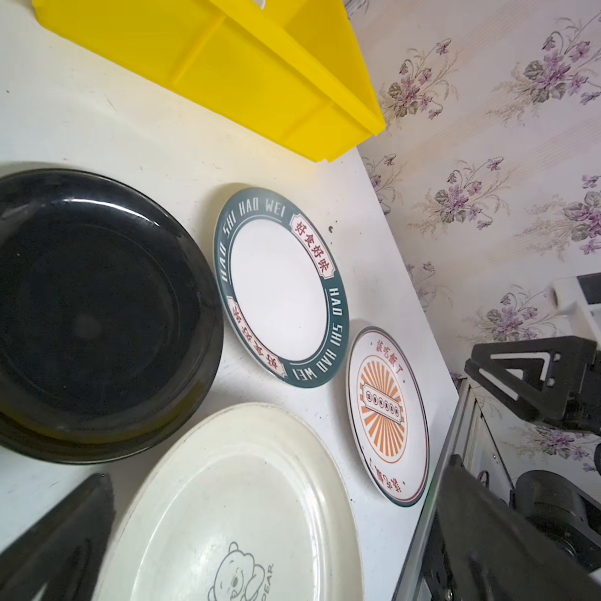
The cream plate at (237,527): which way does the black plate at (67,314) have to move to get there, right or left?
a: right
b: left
a
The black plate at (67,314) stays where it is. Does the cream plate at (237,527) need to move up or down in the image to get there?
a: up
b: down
a
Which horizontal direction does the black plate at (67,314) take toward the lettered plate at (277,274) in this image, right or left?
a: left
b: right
b
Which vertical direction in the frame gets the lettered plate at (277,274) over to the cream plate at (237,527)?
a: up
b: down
b
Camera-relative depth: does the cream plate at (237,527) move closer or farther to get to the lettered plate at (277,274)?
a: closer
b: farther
b
